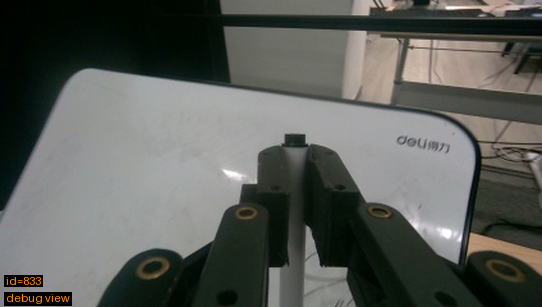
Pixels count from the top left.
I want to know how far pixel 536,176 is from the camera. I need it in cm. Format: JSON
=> {"estimate_cm": 137.0}
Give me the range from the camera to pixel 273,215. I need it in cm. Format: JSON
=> {"estimate_cm": 7.8}
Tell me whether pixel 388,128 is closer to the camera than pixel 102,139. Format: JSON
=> {"estimate": true}
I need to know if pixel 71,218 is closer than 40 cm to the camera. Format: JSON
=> {"estimate": true}
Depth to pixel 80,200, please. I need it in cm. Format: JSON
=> {"estimate_cm": 25.6}
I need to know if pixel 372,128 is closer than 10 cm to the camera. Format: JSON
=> {"estimate": false}
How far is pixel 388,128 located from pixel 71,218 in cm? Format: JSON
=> {"estimate_cm": 28.0}
